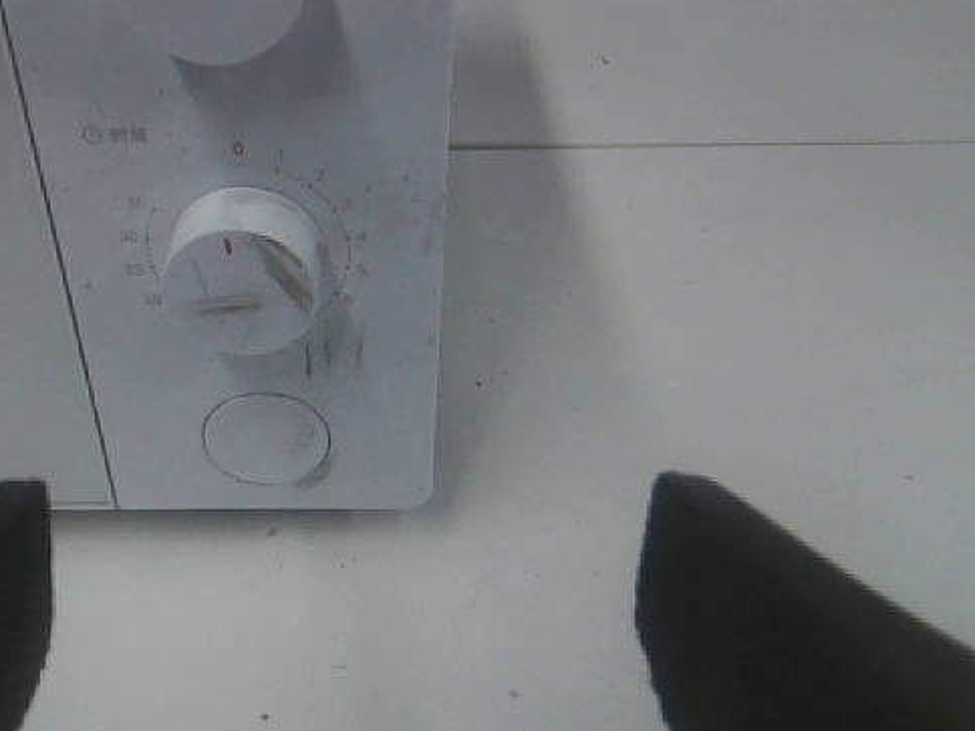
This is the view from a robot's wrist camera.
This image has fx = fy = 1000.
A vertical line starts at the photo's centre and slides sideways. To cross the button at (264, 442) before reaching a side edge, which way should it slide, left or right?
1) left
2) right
1)
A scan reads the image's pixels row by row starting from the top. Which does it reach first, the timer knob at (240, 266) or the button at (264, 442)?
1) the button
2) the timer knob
2)
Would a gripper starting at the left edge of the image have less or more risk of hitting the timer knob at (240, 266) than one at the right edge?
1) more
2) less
1)
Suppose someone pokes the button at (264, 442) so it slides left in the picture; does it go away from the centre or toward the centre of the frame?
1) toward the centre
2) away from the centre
2)
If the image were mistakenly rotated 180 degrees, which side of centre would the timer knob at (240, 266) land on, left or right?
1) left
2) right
2)
